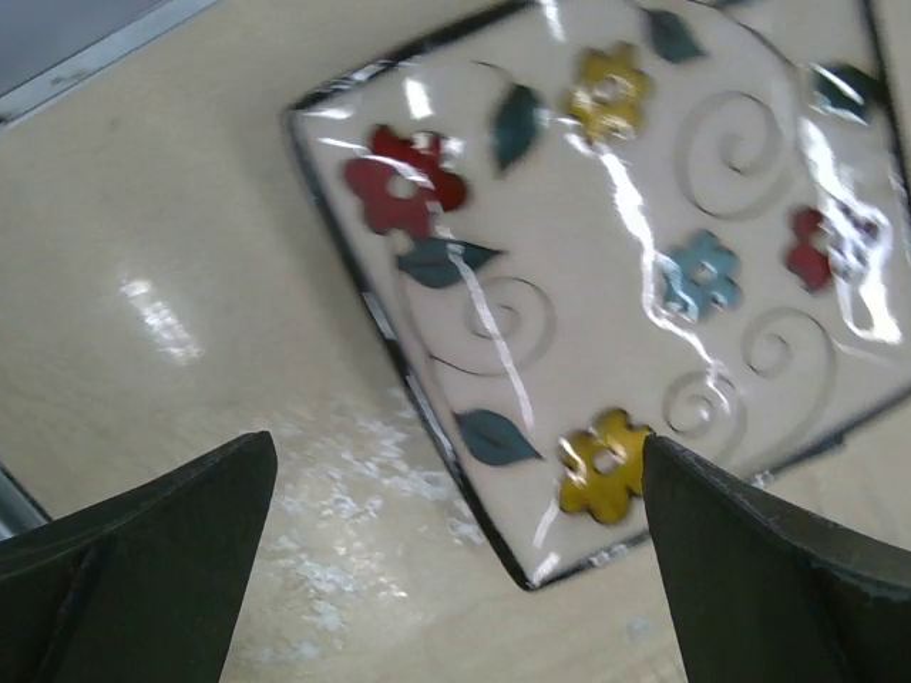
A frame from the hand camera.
Prompt: Estimate the camera's range to the large square flower-patterned ceramic plate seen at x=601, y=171. Answer in inches. Digits only.
Response: 9.1

Prompt: Determine whether the gripper is lined up with the large square flower-patterned ceramic plate to a tolerance of 1 inch.
Response: no

